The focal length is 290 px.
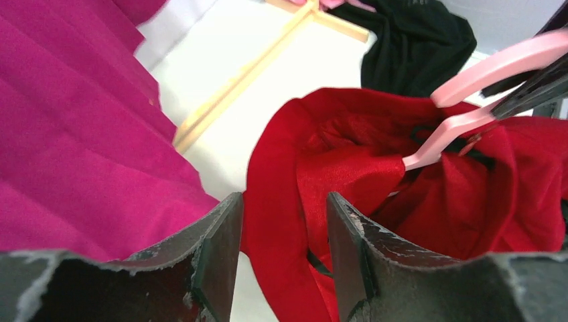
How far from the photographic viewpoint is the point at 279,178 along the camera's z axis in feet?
0.731

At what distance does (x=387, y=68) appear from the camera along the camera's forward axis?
53.2 centimetres

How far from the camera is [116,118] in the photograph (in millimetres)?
296

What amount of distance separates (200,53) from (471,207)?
1.948ft

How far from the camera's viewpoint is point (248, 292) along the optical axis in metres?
0.402

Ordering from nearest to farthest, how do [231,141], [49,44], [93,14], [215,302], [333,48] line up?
1. [215,302]
2. [49,44]
3. [93,14]
4. [231,141]
5. [333,48]

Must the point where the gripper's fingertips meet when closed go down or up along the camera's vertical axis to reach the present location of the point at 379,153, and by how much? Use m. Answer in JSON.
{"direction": "up", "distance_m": 0.025}

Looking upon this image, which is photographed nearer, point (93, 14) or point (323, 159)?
point (323, 159)

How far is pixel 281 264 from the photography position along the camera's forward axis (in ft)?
0.675

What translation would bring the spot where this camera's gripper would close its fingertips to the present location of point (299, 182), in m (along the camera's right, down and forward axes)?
(0.010, -0.004, 0.060)

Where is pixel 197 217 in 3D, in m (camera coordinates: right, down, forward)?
(-0.071, 0.043, 0.225)

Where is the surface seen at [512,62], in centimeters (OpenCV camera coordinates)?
(8.8, -3.9, 11.3)

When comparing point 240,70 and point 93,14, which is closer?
point 93,14

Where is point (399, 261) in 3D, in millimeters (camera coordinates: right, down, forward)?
(24, 22, 62)

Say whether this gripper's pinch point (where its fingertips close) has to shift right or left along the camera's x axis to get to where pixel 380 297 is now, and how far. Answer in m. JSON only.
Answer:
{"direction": "right", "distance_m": 0.022}

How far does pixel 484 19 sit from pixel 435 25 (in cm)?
12.2

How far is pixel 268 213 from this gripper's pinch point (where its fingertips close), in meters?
0.067

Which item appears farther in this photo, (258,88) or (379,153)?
(258,88)

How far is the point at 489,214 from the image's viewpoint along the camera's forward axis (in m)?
0.193

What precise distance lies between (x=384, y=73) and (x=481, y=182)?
1.215 feet

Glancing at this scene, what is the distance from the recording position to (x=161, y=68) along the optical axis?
0.612 m

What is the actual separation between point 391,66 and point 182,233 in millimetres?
538

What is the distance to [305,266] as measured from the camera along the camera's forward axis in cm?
21.0

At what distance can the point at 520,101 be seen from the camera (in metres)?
0.140

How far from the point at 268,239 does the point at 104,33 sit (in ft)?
1.046

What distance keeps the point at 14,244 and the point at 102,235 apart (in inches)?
2.55

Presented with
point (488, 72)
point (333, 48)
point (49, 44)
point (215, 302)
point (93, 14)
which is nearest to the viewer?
point (215, 302)
